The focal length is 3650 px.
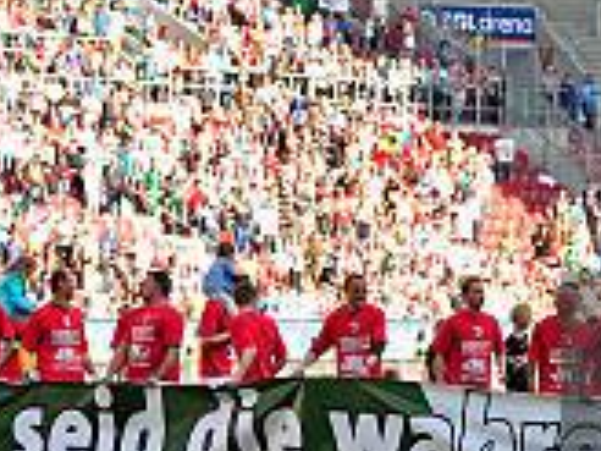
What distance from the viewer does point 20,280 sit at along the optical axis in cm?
3258

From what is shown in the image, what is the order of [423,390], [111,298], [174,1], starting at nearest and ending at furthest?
[423,390]
[111,298]
[174,1]

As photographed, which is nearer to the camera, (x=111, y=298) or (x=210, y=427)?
(x=210, y=427)

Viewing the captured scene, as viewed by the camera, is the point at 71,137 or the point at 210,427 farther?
the point at 71,137

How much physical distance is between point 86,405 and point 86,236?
24.2 meters

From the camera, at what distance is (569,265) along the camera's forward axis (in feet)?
188

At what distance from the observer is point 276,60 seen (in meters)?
60.7

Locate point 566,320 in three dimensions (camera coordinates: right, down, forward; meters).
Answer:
(2.04, 0.73, 27.97)

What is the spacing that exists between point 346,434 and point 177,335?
305cm

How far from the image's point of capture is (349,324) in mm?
28219

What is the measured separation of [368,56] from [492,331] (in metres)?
36.5

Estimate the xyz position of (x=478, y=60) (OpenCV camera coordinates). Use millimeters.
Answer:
(3186, -2956, 65324)

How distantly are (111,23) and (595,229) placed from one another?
8528mm

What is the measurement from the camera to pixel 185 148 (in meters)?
55.2

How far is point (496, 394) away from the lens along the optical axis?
1011 inches

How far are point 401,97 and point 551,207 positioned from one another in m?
3.48

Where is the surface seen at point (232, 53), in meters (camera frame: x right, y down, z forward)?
(-1.12, -2.84, 60.17)

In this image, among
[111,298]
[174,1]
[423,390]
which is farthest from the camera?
[174,1]

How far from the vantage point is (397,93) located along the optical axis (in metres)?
61.8

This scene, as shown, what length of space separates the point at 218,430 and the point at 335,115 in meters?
32.5

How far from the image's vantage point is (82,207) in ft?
172

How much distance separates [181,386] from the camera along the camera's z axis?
1057 inches
